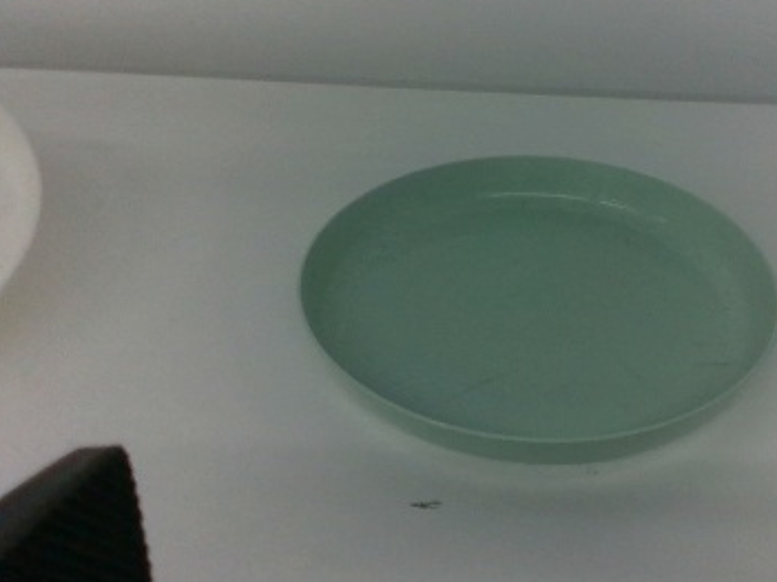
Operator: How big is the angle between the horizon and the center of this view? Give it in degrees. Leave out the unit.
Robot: 37
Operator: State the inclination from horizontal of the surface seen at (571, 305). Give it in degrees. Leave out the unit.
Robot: 1
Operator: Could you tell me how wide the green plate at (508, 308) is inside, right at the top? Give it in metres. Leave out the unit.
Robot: 0.18
